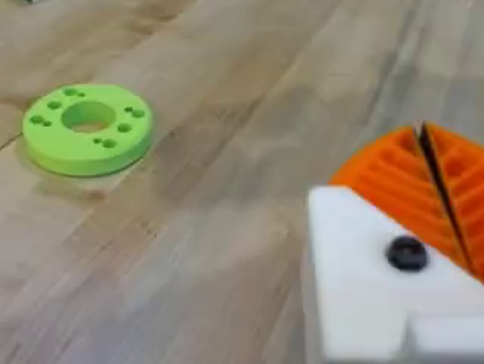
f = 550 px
The lime-green disc is approximately eighty-five millimetres in width.
The range from the camera to the lime-green disc is four hundred seventeen millimetres.
